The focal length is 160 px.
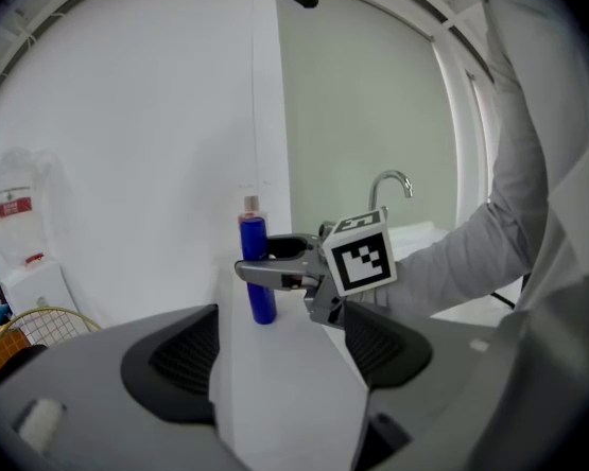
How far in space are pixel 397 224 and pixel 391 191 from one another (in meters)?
0.188

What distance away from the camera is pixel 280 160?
1.412 feet

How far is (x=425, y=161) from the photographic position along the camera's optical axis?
782mm

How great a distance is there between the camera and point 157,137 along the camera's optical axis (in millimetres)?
317

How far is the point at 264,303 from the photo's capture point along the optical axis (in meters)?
0.244

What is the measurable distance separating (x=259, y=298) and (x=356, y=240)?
0.173 meters

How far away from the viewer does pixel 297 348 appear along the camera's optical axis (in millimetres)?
203

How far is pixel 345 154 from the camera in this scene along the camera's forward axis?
631mm

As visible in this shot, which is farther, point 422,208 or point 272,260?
point 422,208

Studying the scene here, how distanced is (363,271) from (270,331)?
18.0cm

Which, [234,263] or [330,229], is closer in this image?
[330,229]

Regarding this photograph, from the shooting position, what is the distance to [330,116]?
1.875 feet

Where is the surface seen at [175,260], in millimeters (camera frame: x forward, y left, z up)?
(419, 365, -82)

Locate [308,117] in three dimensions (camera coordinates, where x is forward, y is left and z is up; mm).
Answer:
(549, -62, 473)

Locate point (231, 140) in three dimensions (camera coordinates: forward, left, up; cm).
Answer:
(38.0, 17.1, 26.4)

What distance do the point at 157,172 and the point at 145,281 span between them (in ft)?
1.193

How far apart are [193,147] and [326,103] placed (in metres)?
0.560

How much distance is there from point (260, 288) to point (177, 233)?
0.348m

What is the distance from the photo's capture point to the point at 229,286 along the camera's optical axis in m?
0.342

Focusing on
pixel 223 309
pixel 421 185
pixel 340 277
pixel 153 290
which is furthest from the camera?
pixel 421 185

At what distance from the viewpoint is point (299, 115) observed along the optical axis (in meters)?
0.538

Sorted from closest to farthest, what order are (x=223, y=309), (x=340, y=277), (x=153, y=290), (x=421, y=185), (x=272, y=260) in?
(x=340, y=277) → (x=272, y=260) → (x=223, y=309) → (x=153, y=290) → (x=421, y=185)

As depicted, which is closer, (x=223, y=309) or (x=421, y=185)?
(x=223, y=309)
